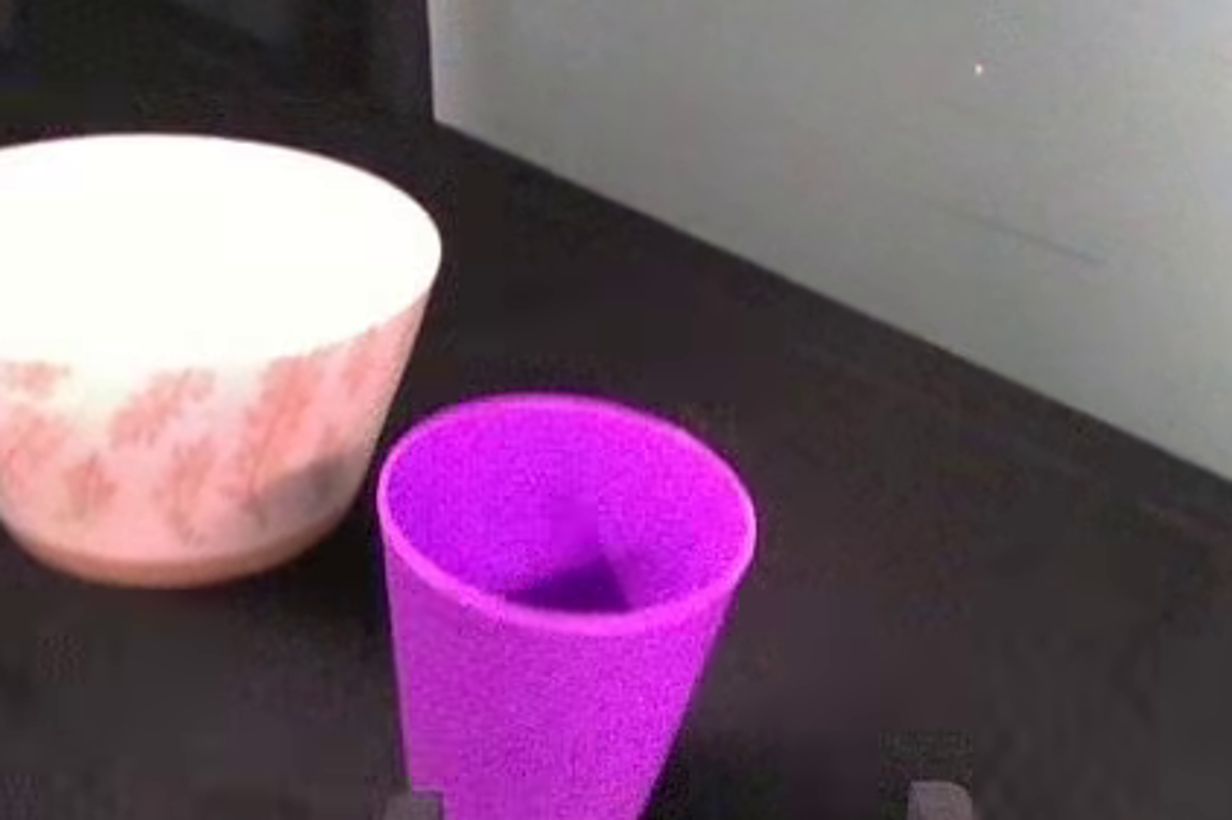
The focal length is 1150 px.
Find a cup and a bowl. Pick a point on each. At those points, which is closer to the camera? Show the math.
Cup: at (556, 637), depth ≈ 17.3 cm
Bowl: at (147, 360), depth ≈ 22.9 cm
Compare the depths: 17.3 < 22.9
Closer: cup
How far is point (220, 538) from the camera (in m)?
0.271
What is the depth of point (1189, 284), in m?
0.670
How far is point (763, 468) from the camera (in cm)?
37.5
